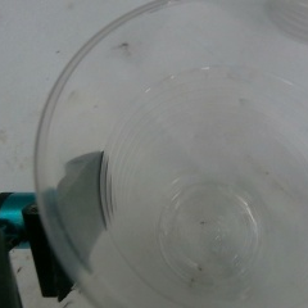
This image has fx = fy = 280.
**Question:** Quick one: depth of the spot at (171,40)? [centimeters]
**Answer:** The camera is 19 cm from the spot at (171,40).

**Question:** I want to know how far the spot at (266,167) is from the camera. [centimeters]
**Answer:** It's 14 cm away.

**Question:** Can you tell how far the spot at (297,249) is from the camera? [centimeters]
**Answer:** 12 cm or so.

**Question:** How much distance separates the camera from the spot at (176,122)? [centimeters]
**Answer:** Roughly 16 cm from the viewpoint.

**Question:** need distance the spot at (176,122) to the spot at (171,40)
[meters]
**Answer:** Roughly 0.07 m.

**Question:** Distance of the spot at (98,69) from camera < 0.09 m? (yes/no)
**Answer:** No

